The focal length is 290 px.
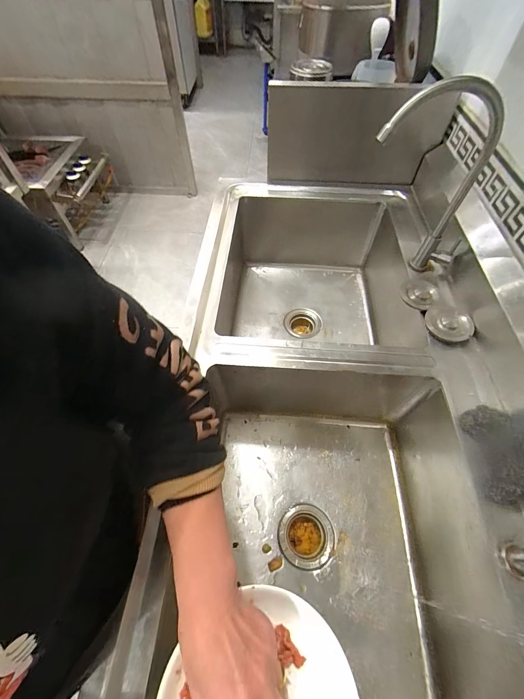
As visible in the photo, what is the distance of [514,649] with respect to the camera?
357 millimetres

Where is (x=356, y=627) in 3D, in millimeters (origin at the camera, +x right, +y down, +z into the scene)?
(168, 493, 522)

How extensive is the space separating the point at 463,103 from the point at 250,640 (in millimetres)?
1009

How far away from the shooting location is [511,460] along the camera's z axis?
0.402 metres

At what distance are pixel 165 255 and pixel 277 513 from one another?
158.1 cm

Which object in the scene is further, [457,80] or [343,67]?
[343,67]

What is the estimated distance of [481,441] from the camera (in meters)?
0.438

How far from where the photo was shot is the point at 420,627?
51.7 centimetres

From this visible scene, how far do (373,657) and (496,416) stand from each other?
45.6 cm

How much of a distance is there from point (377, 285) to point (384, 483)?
24.68 inches

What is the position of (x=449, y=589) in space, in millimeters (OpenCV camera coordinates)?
(302, 385, 473)

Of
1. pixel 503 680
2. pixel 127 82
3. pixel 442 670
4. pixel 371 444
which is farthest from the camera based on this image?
pixel 127 82

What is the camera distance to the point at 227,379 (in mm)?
580

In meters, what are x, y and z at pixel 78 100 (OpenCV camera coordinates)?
(-1.081, -1.470, 1.734)

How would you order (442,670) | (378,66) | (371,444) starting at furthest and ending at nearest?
1. (378,66)
2. (371,444)
3. (442,670)

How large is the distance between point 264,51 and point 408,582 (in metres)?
2.856

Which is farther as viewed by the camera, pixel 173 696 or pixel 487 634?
pixel 487 634

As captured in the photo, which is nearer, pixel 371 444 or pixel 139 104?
pixel 371 444

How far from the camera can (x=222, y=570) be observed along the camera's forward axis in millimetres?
267

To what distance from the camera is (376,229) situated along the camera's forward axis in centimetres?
88.7

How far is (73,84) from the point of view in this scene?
1.674 m

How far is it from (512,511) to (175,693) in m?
0.454

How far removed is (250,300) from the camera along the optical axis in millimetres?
919
